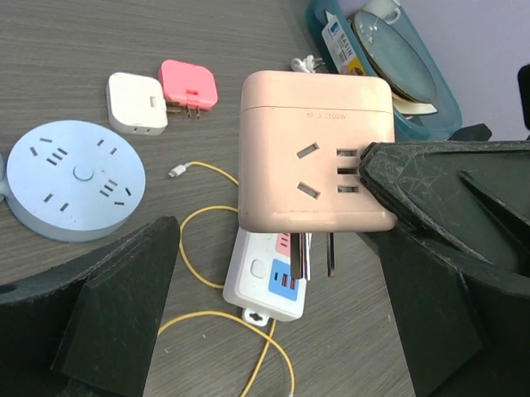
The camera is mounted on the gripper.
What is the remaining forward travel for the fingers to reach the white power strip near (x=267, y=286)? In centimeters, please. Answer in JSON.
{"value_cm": 5.6}

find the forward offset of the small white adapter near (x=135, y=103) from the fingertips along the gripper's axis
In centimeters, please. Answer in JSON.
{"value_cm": 21.0}

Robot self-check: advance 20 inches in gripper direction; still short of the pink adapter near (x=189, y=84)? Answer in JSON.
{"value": false}

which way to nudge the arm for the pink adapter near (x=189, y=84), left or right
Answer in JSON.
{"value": "left"}

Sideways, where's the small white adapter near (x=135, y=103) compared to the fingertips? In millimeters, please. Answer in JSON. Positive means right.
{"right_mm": -148}

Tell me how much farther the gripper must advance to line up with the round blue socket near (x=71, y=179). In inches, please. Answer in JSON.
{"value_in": 3.9}

